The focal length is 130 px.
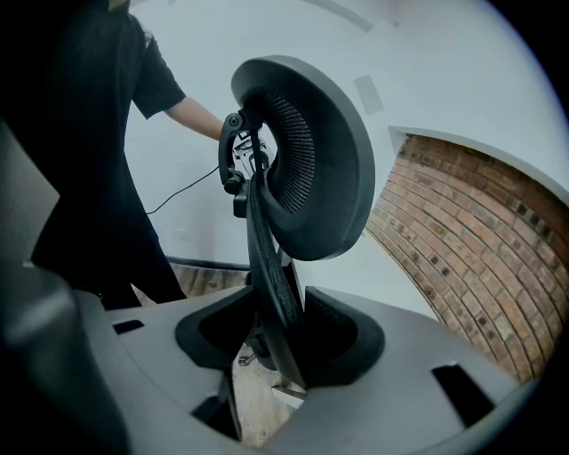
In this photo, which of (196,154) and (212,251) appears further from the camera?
(212,251)

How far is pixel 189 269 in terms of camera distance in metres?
1.049

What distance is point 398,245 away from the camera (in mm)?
630

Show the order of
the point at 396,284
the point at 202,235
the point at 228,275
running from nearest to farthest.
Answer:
the point at 396,284 < the point at 202,235 < the point at 228,275

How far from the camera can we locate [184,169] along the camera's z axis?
0.661 m

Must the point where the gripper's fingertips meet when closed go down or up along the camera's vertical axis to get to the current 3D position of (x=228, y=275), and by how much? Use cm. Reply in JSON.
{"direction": "down", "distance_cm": 41.3}

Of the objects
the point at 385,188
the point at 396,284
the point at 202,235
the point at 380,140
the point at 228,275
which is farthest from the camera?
the point at 228,275

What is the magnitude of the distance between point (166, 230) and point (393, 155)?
1.692m

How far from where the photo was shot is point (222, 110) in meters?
0.543

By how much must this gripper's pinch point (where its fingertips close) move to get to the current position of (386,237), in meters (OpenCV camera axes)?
(0.648, 0.029, 0.612)

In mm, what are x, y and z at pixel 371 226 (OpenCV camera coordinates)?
(613, 11, 844)

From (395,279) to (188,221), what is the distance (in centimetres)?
129.1

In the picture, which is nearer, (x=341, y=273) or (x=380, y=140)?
(x=341, y=273)

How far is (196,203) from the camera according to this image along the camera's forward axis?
0.785 m

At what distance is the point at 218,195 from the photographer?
782 millimetres

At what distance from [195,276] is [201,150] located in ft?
3.334

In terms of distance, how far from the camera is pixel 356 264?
56.7 centimetres

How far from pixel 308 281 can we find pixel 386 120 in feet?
3.188

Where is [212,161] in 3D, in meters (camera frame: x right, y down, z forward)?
(-0.406, -0.364, 0.678)

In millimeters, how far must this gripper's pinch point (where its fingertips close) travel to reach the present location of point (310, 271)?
420

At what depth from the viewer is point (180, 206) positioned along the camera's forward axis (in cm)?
77.4

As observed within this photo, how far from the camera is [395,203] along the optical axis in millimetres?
677

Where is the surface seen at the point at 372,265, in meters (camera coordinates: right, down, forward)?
(0.436, 0.201, 0.578)

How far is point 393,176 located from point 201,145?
117.1cm

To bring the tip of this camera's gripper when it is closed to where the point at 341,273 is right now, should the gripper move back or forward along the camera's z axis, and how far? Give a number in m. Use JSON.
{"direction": "forward", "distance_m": 0.403}

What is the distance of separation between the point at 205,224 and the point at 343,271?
35.52 inches

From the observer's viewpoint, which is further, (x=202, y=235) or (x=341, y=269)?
(x=202, y=235)
